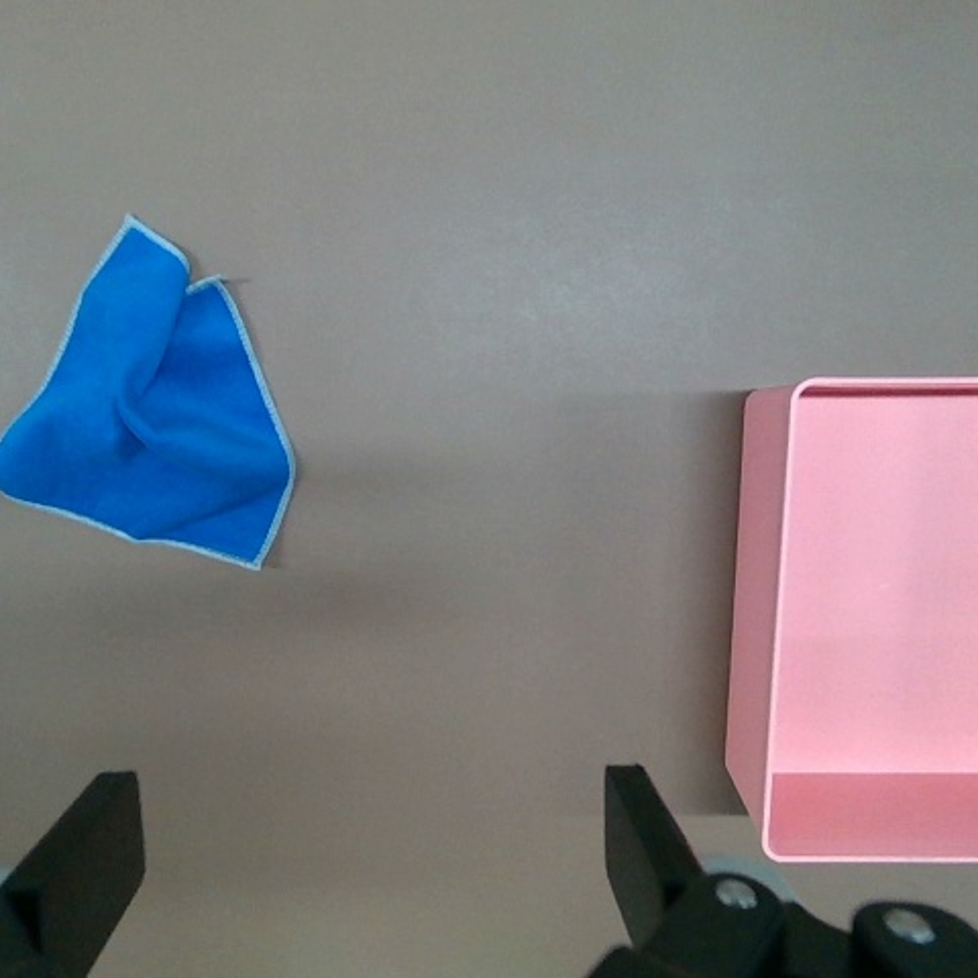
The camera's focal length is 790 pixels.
**How far is the blue cloth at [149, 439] laterally from where the fingertips are? No need to be exact. Say it as you would aloud.**
Left by one hundred eighty-three millimetres

**How far must I push the gripper forward so the fingertips line up with the blue cloth? No need to be exact. Say it as you would aloud.**
Four hundred five millimetres

**Determine the vertical component, in the gripper camera image, of the blue cloth's offset from the gripper's pointing line. No need to be exact. Say it as you would aloud.**
Up by fifty-one millimetres

